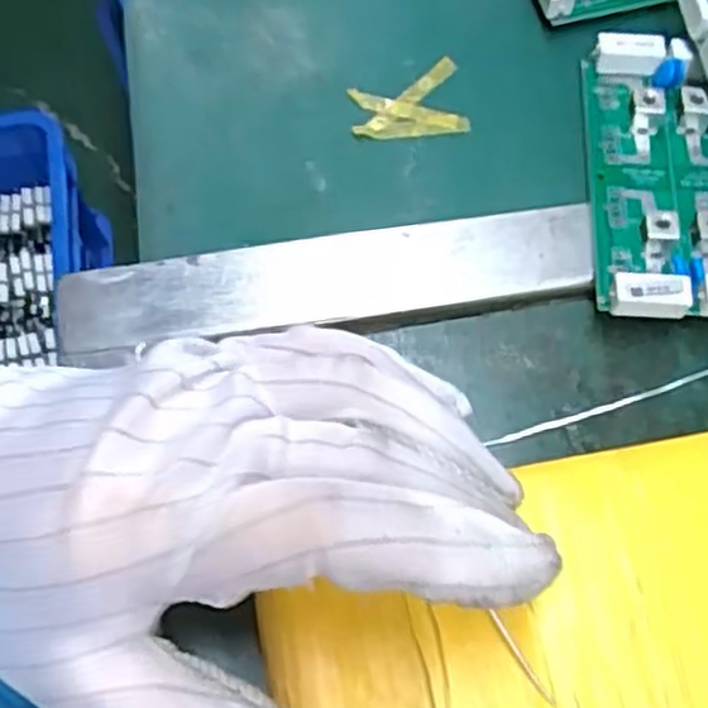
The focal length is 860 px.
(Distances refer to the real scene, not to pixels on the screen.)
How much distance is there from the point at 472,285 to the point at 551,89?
3.29 inches

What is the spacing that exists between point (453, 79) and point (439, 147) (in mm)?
31

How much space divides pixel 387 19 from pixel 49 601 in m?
0.236

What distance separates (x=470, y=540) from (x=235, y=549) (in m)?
0.048

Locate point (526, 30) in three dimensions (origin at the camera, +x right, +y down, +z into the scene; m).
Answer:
(0.063, -0.116, 0.320)

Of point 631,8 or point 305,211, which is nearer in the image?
point 305,211

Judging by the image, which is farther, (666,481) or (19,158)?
(19,158)

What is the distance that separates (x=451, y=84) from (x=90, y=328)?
0.493ft

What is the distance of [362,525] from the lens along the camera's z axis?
0.560 ft

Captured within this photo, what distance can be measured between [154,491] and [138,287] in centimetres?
11.0

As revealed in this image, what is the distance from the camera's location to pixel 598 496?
23.3 centimetres

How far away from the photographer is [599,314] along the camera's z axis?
269 millimetres

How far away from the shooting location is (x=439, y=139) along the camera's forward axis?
298 millimetres

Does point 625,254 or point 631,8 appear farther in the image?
point 631,8

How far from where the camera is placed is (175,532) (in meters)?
0.173

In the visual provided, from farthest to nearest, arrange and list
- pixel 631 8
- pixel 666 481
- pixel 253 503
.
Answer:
1. pixel 631 8
2. pixel 666 481
3. pixel 253 503

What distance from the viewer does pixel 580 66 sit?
0.307m

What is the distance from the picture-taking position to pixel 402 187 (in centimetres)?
28.8

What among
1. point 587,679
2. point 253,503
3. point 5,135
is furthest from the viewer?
point 5,135

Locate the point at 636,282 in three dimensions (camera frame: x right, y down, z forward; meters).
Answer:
(0.083, -0.021, 0.250)

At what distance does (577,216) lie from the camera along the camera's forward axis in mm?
278

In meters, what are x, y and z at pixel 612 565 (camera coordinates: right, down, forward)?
(0.070, 0.057, 0.222)

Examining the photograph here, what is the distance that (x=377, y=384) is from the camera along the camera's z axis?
20.4 cm
